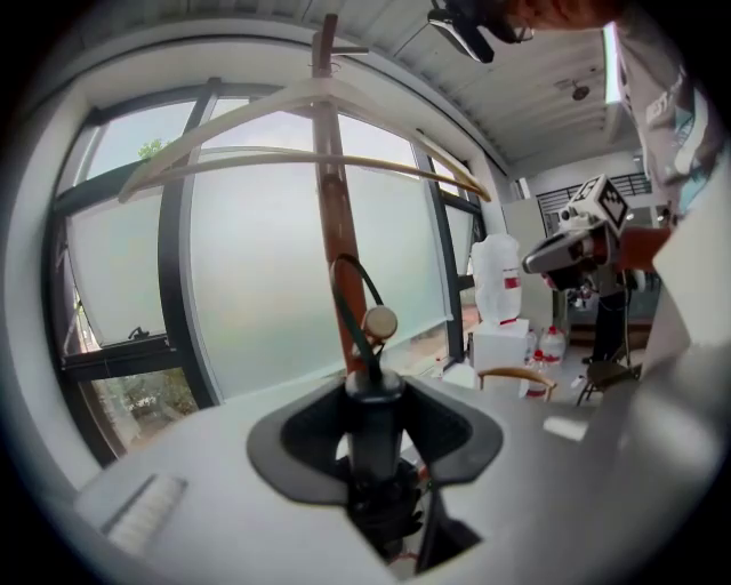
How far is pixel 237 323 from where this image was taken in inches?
25.75

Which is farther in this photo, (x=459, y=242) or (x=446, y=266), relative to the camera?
(x=459, y=242)

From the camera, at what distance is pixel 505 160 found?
2070 millimetres

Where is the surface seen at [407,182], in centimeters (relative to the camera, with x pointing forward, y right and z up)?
(123.3, 30.3, 88.4)

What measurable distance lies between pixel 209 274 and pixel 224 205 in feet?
1.102

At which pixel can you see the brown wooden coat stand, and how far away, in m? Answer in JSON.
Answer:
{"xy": [332, 193], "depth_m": 0.149}

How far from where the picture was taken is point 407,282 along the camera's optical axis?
1184 millimetres

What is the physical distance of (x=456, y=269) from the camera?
1357mm

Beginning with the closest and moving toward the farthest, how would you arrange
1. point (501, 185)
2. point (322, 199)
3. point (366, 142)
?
point (322, 199), point (366, 142), point (501, 185)

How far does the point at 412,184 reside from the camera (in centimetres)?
126.8

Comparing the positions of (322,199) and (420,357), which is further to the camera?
(420,357)

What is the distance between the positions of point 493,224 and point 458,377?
175.7 centimetres

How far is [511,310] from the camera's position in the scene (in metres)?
0.747

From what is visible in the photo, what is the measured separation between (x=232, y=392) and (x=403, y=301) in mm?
1114

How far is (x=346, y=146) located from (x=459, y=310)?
1533mm

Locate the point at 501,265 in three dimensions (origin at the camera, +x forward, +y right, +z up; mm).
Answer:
(736, 666, 132)

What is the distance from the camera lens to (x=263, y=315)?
71.9 cm

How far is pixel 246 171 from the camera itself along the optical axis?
657 mm
